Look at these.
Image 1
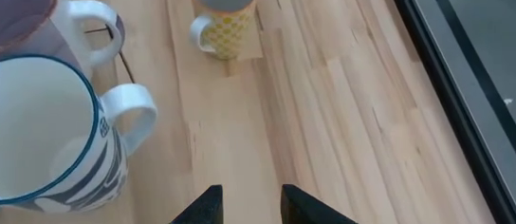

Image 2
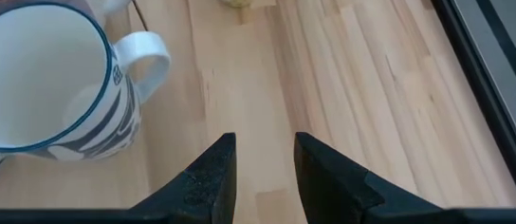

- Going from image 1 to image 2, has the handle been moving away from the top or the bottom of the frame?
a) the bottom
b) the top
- a
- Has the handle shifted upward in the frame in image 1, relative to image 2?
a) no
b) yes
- a
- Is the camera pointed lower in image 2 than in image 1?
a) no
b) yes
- b
